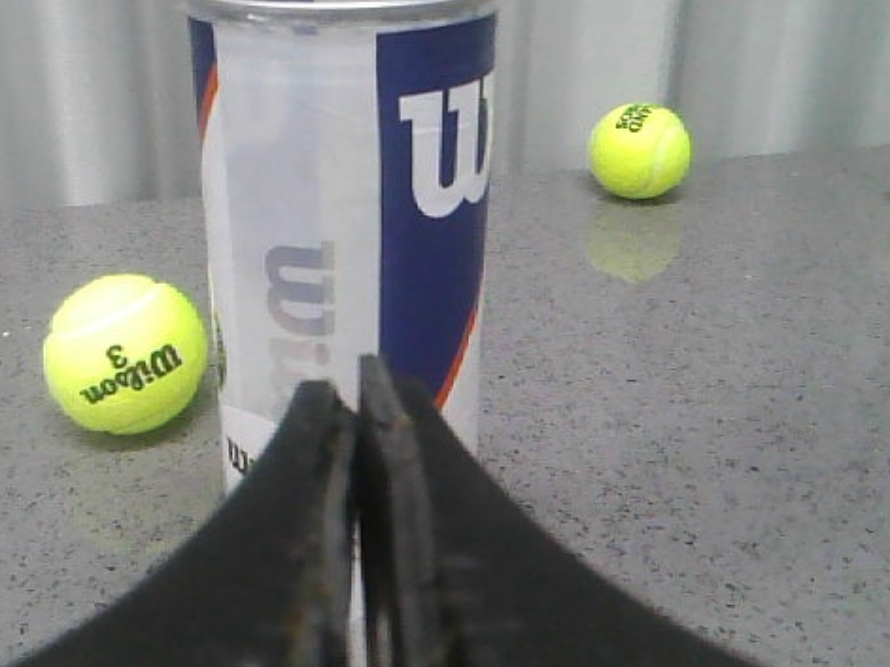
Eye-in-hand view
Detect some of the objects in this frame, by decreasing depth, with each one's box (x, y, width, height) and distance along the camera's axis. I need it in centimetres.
yellow tennis ball: [588, 102, 104, 98]; 61.9 cm
yellow tennis ball: [43, 274, 165, 161]; 37.6 cm

